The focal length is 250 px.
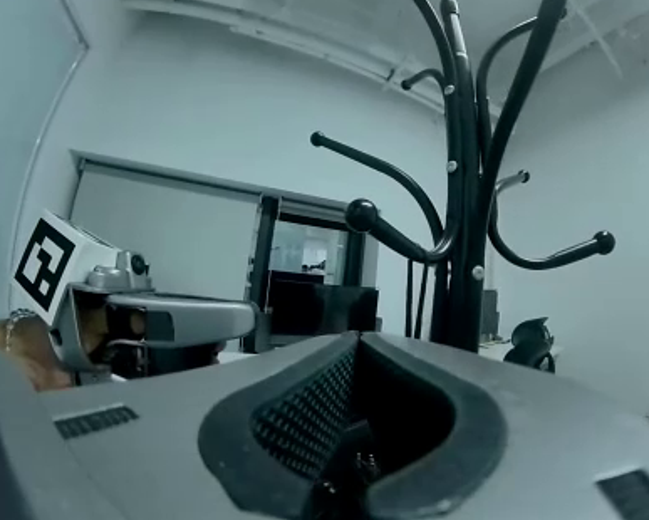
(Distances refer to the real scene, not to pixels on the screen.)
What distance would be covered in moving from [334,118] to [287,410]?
2.072 m

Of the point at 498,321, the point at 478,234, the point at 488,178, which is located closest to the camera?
the point at 488,178

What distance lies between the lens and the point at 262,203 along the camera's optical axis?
1843 millimetres

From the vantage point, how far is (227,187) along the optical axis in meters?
1.673

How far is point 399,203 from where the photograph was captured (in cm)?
199.6

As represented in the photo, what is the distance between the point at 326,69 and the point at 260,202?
1.253 m

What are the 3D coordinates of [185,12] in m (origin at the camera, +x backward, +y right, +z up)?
(-1.159, -1.063, 1.636)

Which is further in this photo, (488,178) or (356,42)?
(356,42)

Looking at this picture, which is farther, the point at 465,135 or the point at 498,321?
the point at 498,321

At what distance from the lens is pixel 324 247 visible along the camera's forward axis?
211.2 cm

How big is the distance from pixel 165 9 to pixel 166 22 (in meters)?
0.312

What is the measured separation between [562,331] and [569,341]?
0.345ft

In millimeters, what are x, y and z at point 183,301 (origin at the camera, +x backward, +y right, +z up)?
(-179, -102, -32)

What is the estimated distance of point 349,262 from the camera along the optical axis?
2.200m

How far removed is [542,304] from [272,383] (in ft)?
8.703

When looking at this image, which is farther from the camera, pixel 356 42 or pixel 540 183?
pixel 540 183

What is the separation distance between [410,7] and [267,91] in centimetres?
150.8

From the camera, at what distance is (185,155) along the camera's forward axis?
1524 mm

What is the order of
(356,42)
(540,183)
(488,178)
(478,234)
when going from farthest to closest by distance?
(540,183) → (356,42) → (478,234) → (488,178)

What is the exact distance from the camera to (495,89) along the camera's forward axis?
6.427ft

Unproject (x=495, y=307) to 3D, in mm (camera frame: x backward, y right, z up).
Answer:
(-2057, 1542, -503)

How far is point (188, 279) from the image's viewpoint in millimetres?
1675

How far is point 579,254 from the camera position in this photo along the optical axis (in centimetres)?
16.2
